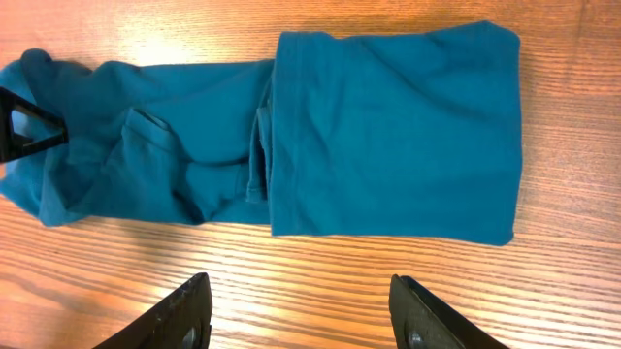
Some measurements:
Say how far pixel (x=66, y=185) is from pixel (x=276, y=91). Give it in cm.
25.4 cm
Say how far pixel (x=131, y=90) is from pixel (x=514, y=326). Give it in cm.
42.4 cm
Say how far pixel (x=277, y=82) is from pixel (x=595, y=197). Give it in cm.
27.9 cm
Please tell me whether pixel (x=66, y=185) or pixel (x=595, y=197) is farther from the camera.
pixel (x=66, y=185)
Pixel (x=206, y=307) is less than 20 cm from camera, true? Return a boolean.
true
